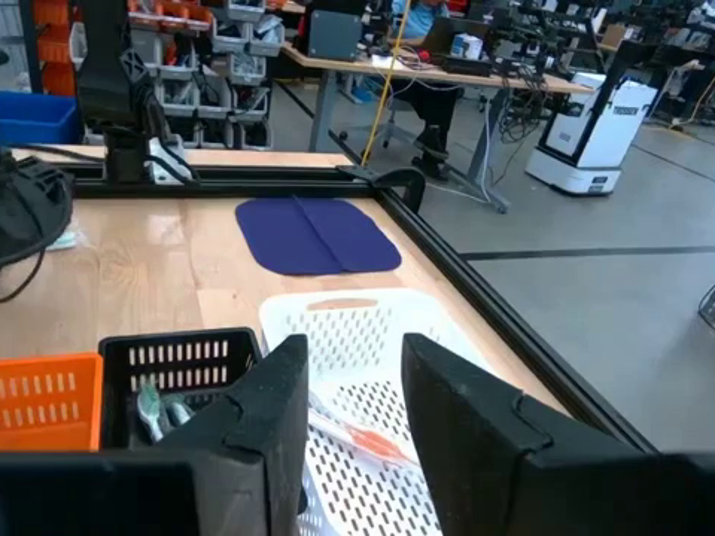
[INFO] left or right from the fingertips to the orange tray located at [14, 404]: left
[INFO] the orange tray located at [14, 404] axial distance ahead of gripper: 6.2 inches
